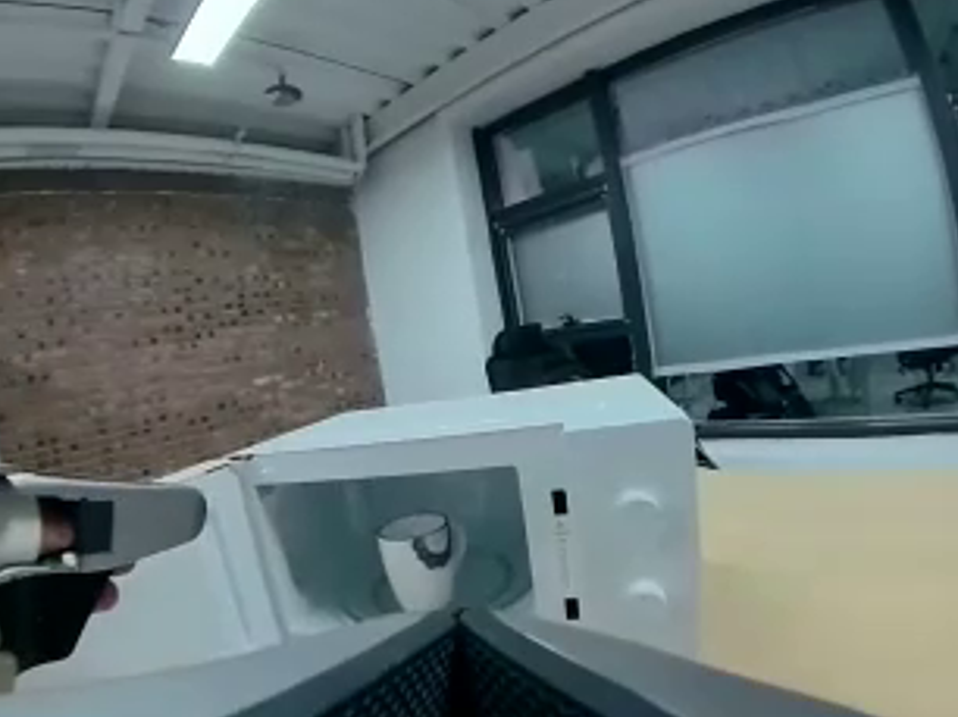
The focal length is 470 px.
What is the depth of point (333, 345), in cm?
346.4
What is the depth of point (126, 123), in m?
2.399
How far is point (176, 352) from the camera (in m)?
2.671
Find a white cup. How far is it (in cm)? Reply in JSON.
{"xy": [417, 549], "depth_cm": 46.6}
